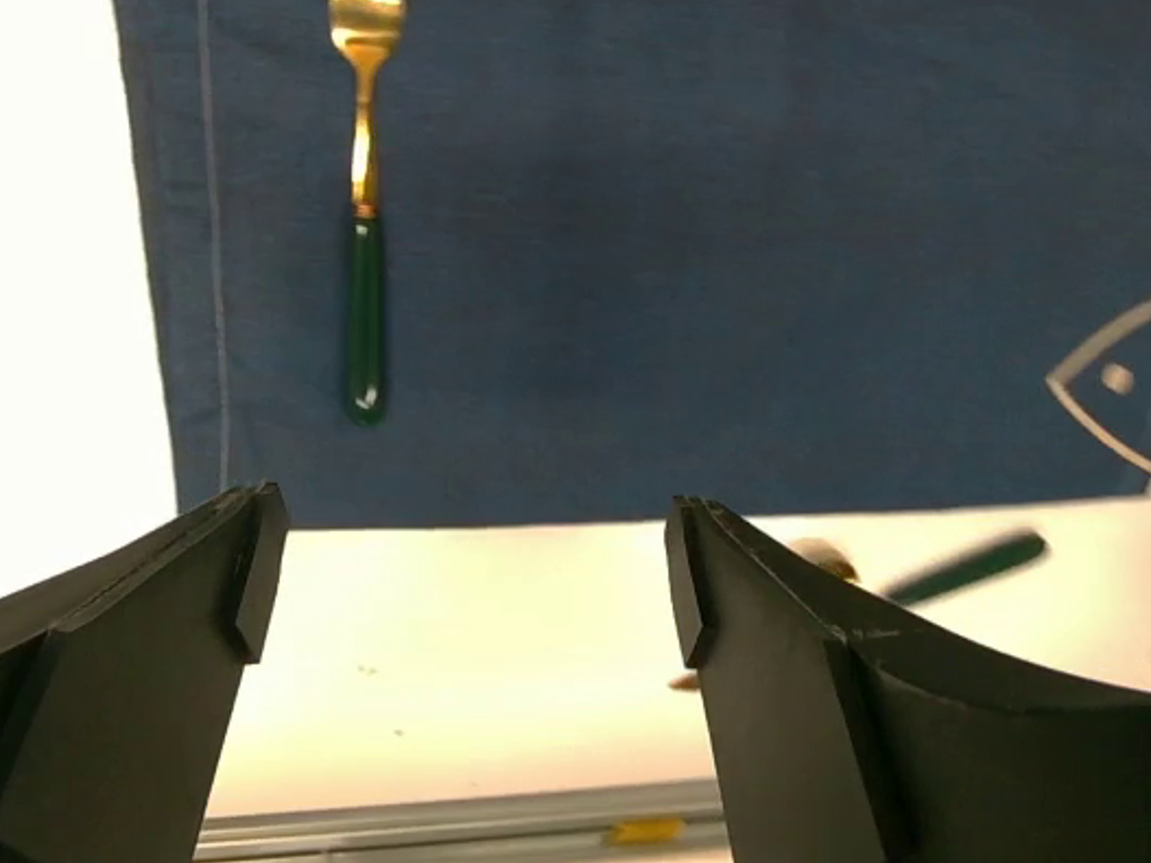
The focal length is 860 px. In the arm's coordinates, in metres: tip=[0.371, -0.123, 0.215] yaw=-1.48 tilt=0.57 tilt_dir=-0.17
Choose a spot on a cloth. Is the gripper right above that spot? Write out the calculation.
Cloth: at (774, 195)
Spot straight below the gripper: (410, 295)
Offset right in the image ≈ 0.146 m
Offset up in the image ≈ 0.037 m
Image right, in the arm's axes = (cos(yaw), sin(yaw)) = (cos(-1.48), sin(-1.48)) = (0.091, -0.996)
Image up, in the arm's axes = (-sin(yaw), cos(yaw)) = (0.996, 0.091)
Move = offset right × image right + offset up × image up = 0.146 × (0.091, -0.996) + 0.037 × (0.996, 0.091) = (0.050, -0.142) m
Target = tip + move = (0.371, -0.123) + (0.050, -0.142) = (0.421, -0.265) m
Distance to move = √(0.050² + (-0.142)²) = 0.151 m
Lined up (within 0.02 m)? 0.151 ≥ 0.02, so no
